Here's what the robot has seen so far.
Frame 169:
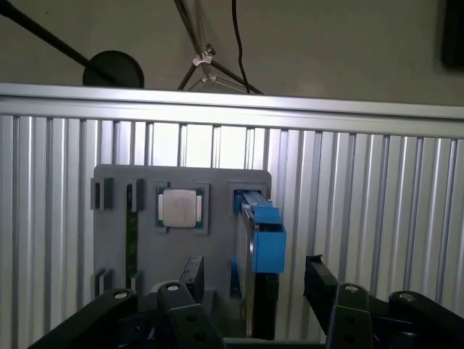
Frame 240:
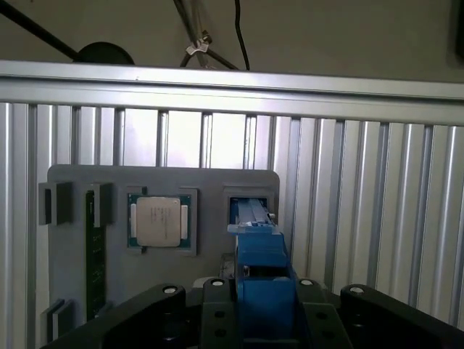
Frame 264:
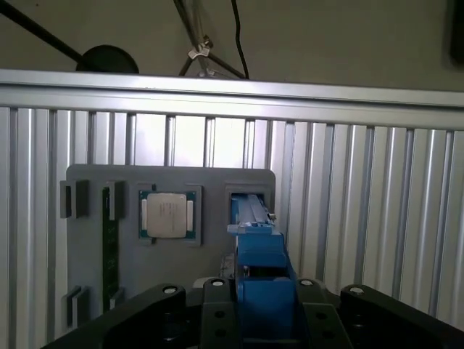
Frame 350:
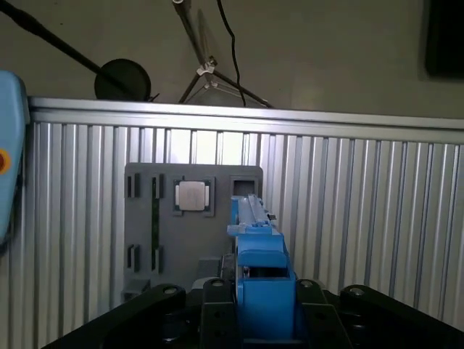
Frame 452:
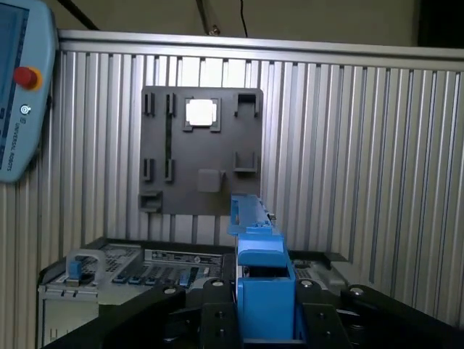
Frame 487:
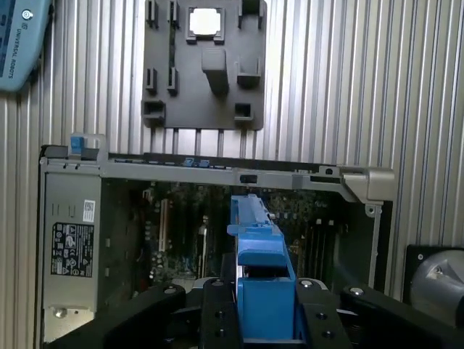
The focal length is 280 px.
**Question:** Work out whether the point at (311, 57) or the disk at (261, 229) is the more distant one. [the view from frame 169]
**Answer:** the point at (311, 57)

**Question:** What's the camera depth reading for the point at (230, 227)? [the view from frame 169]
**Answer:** 0.331 meters

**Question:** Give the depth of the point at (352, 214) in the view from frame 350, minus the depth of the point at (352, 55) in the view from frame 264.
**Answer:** -0.678 meters

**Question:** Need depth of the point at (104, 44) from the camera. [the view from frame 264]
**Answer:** 1.122 meters

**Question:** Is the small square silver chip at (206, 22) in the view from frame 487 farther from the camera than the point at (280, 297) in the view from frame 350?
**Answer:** yes

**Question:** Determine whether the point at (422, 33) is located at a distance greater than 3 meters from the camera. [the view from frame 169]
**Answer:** no

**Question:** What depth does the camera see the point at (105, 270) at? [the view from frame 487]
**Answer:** 0.359 meters

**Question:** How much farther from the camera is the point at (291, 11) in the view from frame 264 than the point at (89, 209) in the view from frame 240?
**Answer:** 0.871 meters

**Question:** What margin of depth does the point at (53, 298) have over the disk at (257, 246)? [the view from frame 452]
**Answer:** 0.220 meters

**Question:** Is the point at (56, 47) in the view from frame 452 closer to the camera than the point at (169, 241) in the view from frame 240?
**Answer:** no

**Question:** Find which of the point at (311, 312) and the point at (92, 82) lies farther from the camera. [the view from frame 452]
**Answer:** the point at (92, 82)

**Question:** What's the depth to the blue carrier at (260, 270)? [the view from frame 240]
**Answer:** 0.114 meters

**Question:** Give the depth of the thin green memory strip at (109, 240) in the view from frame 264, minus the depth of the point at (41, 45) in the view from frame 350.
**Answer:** -1.012 meters

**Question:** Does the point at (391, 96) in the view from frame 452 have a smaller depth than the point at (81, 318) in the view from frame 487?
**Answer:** no

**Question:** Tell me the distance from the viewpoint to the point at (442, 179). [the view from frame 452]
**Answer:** 0.493 meters

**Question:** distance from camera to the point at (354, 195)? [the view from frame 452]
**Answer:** 0.496 meters

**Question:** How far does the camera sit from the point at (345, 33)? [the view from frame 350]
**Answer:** 1.249 meters

